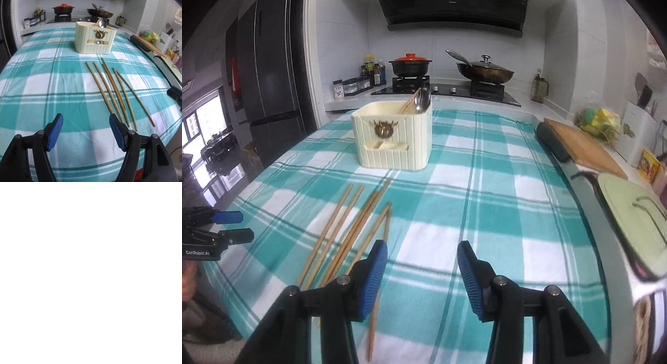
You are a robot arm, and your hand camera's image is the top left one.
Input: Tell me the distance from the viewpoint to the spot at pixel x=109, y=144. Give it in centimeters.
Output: The spot at pixel x=109, y=144 sits about 15.1 cm away.
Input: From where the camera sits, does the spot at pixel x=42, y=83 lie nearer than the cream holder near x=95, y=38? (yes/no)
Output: yes
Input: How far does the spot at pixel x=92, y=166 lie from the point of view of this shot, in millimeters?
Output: That's 117 mm.
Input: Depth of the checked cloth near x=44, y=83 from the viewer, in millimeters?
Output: Estimated at 214 mm.
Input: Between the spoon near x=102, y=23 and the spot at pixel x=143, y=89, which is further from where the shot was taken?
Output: The more distant is the spoon near x=102, y=23.
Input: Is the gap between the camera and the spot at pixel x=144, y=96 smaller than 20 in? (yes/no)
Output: yes
